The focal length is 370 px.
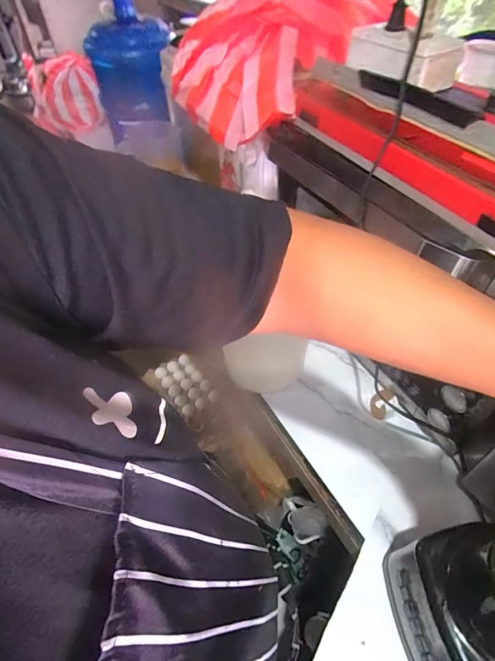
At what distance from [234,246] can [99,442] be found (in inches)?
4.90

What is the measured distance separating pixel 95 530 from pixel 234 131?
0.704 metres

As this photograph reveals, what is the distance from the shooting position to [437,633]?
14.18 inches

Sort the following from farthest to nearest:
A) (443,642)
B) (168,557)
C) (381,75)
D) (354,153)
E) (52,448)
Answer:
(354,153) > (381,75) > (443,642) > (168,557) > (52,448)

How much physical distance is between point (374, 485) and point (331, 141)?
0.523 meters

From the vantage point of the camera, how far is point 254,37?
2.426 feet

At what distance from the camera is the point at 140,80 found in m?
1.066

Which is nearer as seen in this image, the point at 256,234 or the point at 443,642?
the point at 256,234

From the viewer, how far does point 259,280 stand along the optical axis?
0.237 meters

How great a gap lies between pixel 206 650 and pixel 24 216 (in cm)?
23.6

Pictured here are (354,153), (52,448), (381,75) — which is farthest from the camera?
(354,153)

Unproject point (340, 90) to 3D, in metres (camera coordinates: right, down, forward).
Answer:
(0.131, -0.331, 0.531)

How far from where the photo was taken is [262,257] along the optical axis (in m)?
0.228

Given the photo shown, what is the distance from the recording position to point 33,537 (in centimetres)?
15.4

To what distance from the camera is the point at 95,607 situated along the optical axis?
160mm

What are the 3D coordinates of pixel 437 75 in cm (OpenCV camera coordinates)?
(23.5, -31.1, 46.2)

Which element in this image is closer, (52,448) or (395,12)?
(52,448)

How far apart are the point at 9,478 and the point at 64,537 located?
36mm

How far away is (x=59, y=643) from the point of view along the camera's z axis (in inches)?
5.74

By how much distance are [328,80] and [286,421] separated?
53.5 centimetres

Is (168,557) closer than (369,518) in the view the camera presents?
Yes

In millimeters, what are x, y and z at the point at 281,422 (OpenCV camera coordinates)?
(64, 168, 659)

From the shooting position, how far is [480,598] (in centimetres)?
35.7
